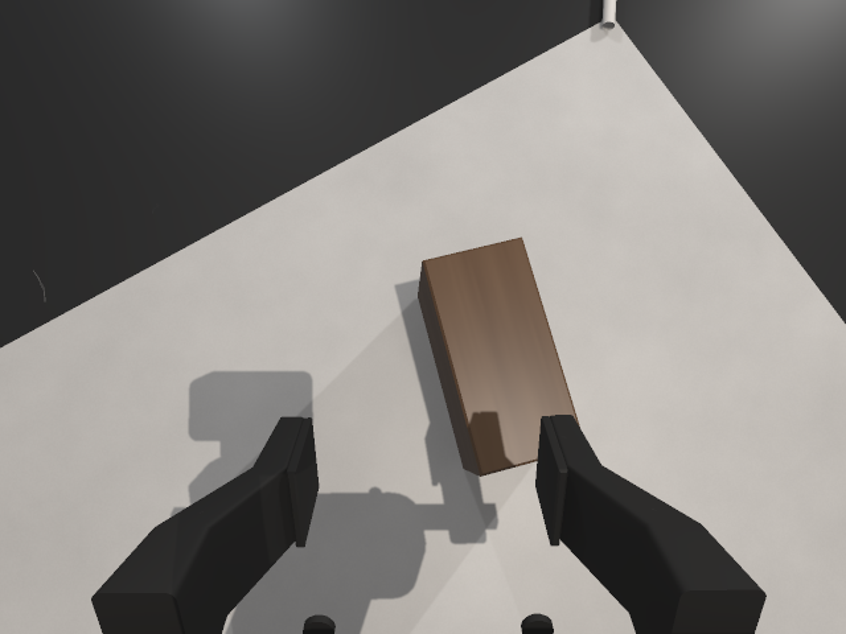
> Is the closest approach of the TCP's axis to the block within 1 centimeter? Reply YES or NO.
NO
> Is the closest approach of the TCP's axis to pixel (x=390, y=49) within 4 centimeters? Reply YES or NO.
NO
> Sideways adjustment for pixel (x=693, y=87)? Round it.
Right by 13 centimeters
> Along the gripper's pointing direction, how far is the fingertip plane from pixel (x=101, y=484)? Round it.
7 centimeters
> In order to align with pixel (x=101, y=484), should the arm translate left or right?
Left
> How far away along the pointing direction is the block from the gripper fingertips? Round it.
6 centimeters
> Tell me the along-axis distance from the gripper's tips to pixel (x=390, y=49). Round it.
20 centimeters
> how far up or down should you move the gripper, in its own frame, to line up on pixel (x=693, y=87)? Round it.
Up by 8 centimeters
